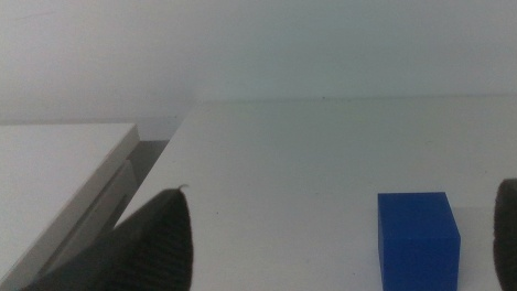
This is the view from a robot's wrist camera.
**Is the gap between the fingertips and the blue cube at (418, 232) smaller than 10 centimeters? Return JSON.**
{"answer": false}

